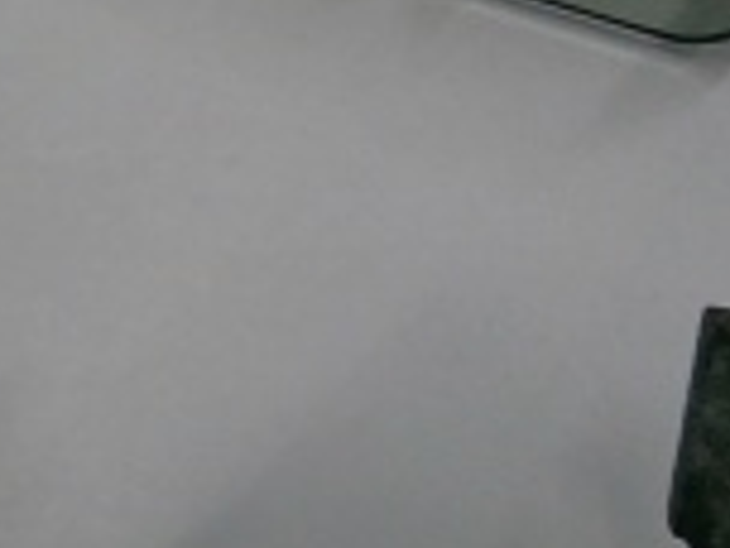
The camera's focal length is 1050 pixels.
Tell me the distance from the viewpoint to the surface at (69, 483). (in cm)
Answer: Roughly 15.3cm
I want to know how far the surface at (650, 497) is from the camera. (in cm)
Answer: Roughly 15.4cm
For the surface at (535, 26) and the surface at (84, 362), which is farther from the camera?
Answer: The surface at (535, 26)
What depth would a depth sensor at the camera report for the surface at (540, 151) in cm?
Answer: Roughly 19.7cm
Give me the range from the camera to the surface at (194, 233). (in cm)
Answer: Roughly 18.5cm
